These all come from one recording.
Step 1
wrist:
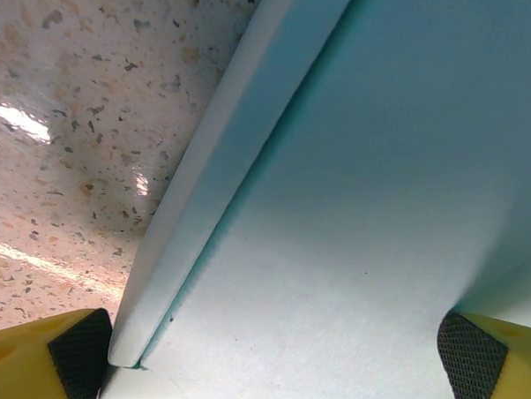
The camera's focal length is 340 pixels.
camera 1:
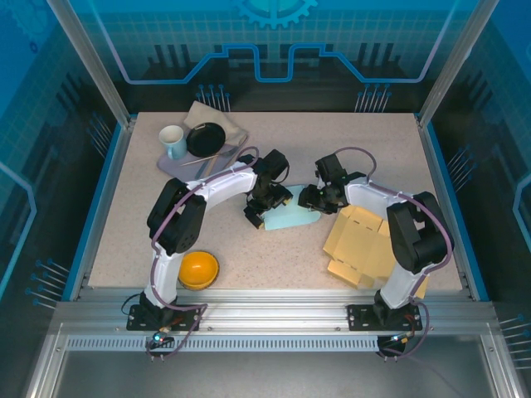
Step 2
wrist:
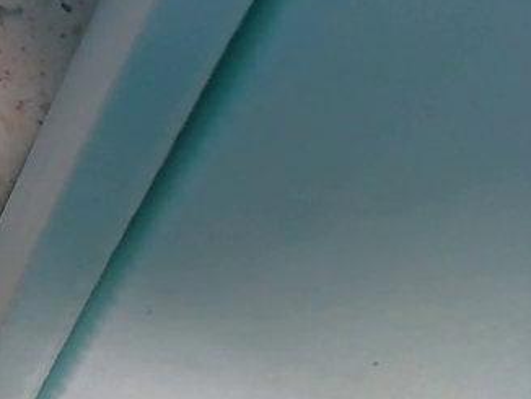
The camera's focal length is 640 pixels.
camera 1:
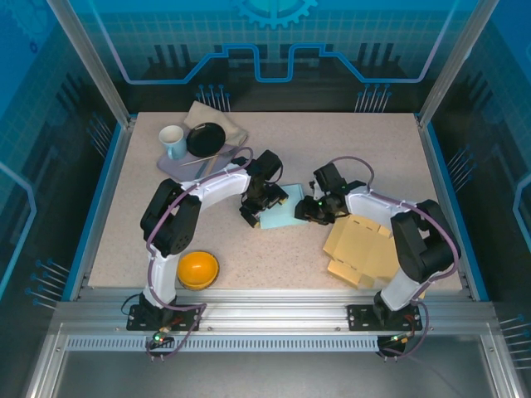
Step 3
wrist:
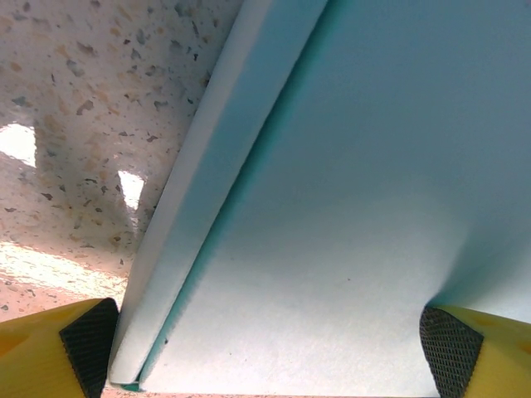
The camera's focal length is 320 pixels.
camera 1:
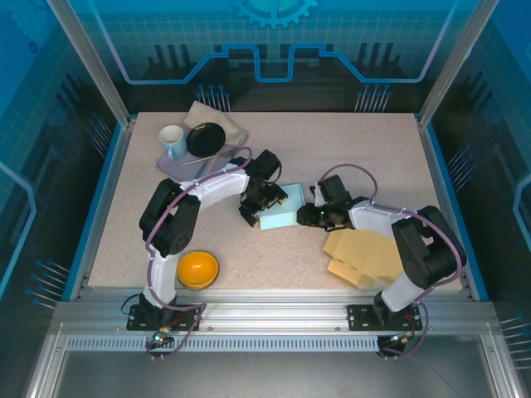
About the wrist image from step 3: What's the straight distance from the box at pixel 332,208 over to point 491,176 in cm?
About 3.3 centimeters, straight-line.
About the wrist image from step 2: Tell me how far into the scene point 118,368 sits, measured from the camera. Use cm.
7.0 centimeters.
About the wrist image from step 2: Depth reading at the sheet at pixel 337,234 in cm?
6.8 centimeters.
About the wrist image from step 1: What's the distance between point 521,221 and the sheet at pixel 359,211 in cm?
The distance is about 4.2 centimeters.
